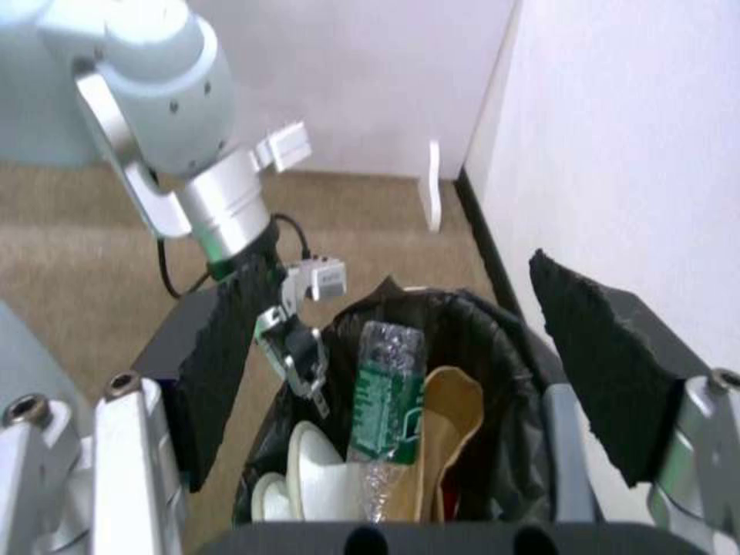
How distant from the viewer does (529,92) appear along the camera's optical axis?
0.75 meters

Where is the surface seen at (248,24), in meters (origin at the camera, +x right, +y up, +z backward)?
(-0.234, 0.362, -0.719)

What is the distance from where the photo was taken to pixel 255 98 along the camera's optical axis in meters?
0.80

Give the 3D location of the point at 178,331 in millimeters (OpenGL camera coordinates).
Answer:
(-47, -10, -91)

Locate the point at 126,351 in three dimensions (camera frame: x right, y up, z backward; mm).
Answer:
(-402, -93, -619)

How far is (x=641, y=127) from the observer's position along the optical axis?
516mm

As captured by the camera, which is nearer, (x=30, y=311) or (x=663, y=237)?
(x=663, y=237)

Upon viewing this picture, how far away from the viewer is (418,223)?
0.94m

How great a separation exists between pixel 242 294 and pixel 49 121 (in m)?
0.30

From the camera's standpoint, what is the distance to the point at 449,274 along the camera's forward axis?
873 mm

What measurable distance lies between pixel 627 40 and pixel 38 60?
67.3 centimetres

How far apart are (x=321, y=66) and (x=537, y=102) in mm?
438

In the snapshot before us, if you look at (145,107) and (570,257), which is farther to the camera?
(570,257)

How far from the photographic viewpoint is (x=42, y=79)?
0.28 meters

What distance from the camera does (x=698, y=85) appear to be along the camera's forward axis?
44.6cm

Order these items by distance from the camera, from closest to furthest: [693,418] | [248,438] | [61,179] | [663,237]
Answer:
[693,418] < [663,237] < [248,438] < [61,179]

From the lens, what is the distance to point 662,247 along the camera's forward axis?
1.614 ft

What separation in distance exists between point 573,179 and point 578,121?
0.233 ft

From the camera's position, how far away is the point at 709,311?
43.9 cm

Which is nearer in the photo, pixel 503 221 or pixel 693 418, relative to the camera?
pixel 693 418

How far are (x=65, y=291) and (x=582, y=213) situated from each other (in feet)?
2.92

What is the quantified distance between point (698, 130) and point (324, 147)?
68.0 cm

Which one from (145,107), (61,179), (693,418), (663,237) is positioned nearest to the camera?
(693,418)
